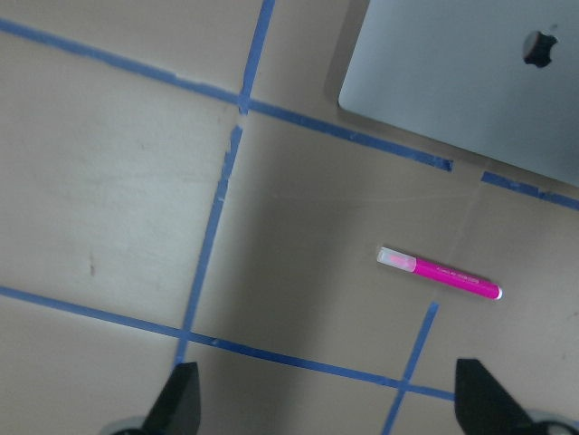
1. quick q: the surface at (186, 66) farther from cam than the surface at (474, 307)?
no
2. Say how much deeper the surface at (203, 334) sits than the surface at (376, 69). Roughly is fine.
Estimated 3 in.
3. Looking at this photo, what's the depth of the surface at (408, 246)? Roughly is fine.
Close to 17 in.
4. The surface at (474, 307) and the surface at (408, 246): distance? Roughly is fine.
Roughly 4 in in a straight line.
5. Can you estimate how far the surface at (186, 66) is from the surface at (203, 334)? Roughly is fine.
I get 10 in.
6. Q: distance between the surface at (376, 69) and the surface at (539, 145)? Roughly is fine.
My estimate is 7 in.
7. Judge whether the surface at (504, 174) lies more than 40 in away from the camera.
no
